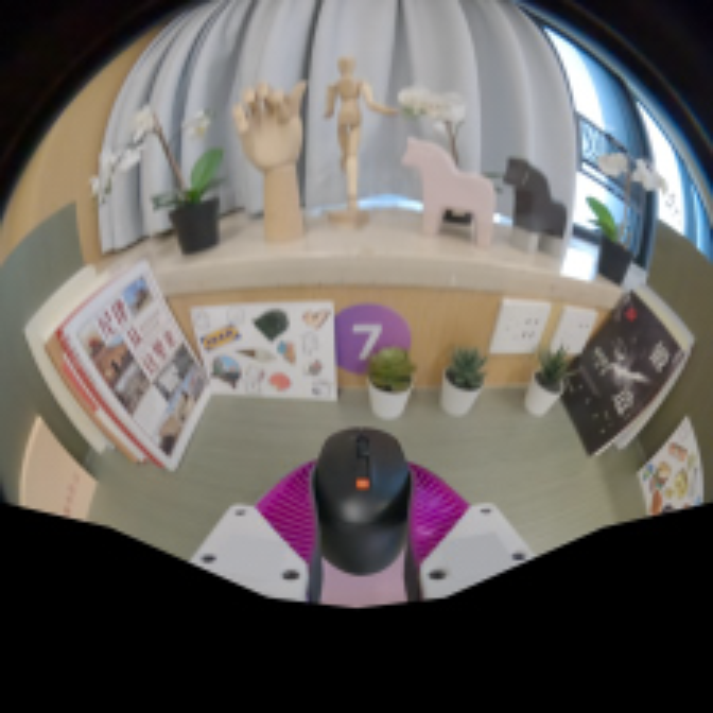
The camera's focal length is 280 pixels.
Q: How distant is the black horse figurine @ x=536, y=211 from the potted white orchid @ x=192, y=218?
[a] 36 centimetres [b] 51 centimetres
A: b
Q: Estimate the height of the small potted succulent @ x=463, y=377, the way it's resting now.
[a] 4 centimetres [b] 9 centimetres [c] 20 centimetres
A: b
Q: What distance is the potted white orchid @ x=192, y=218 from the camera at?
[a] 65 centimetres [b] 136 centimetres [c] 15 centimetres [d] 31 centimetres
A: d
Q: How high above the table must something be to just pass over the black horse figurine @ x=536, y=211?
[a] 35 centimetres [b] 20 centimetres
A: a
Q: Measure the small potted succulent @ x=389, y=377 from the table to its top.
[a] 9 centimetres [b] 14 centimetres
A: a
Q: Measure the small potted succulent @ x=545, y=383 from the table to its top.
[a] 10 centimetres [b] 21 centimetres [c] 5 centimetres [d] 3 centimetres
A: a
